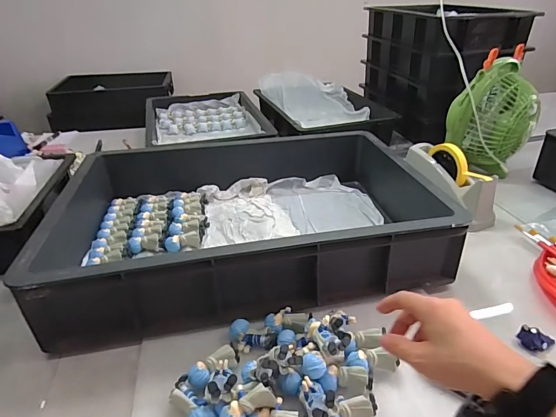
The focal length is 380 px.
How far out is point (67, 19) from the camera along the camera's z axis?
2.175 metres

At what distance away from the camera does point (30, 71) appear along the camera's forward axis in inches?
86.64

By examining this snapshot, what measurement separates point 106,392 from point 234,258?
0.669ft

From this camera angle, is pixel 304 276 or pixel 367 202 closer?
pixel 304 276

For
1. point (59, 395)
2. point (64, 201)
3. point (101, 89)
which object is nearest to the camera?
point (59, 395)

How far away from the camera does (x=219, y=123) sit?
3.642 ft

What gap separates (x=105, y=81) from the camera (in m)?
2.222

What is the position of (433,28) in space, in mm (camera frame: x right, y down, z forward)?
(391, -452, 932)

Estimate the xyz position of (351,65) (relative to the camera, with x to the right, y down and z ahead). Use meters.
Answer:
(0.430, -0.838, 2.192)

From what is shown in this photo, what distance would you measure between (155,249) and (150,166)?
21.8cm

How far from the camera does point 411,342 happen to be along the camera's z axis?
0.315 meters

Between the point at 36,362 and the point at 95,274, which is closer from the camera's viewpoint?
the point at 95,274

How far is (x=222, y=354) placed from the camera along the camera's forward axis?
0.443m

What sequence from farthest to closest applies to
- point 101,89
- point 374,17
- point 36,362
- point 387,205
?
1. point 101,89
2. point 374,17
3. point 387,205
4. point 36,362

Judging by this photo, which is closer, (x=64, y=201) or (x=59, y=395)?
(x=59, y=395)

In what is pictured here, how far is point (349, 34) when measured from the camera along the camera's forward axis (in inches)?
86.97

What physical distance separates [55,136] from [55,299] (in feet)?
2.783

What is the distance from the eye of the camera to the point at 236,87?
2420mm

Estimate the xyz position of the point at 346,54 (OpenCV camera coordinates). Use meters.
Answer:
(0.406, -0.906, 2.211)

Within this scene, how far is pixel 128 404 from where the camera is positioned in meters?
0.420

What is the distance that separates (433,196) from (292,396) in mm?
358

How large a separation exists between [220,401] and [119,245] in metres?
0.347

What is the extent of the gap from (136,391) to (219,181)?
472 millimetres
